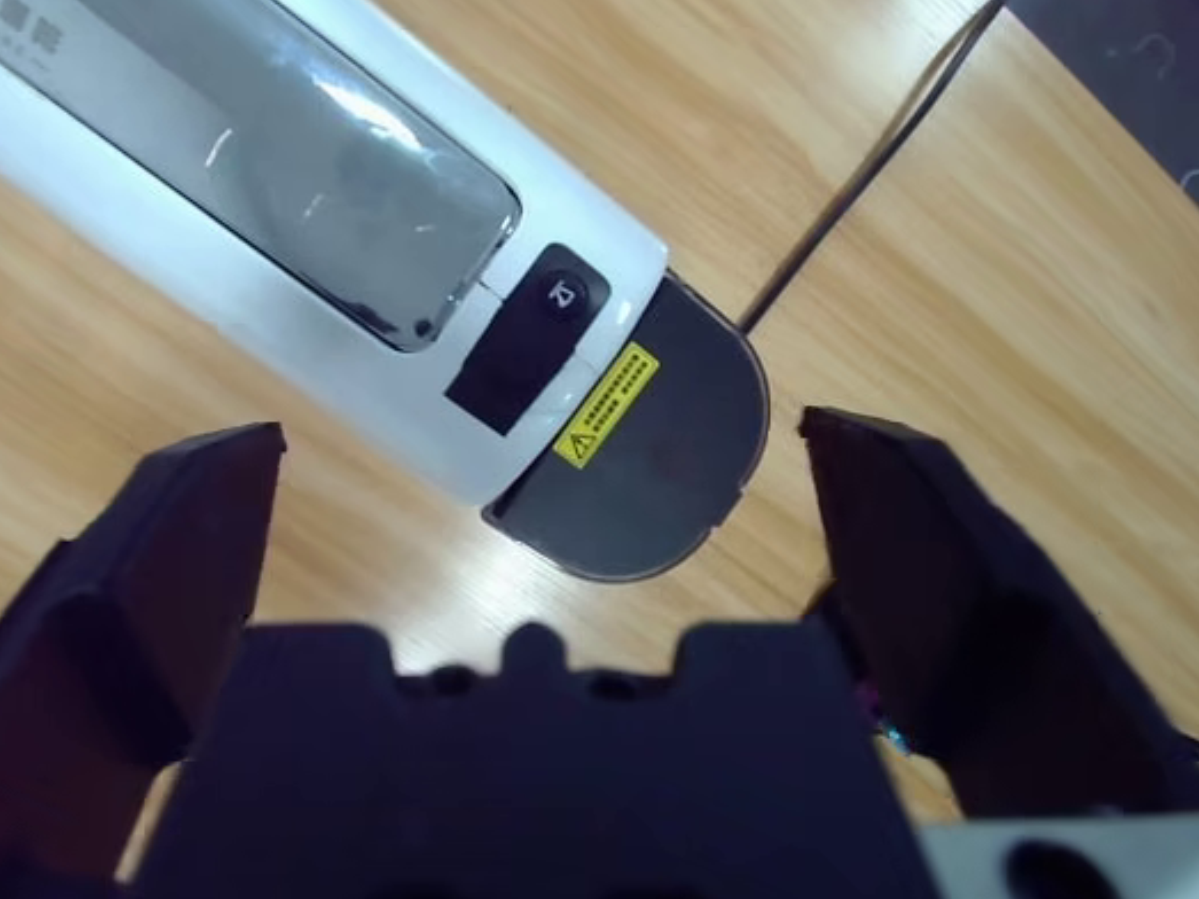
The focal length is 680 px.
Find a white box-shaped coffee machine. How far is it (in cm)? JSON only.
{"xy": [234, 177], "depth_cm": 16.2}
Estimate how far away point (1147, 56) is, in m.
1.235
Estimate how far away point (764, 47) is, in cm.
39.4
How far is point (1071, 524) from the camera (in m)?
0.445
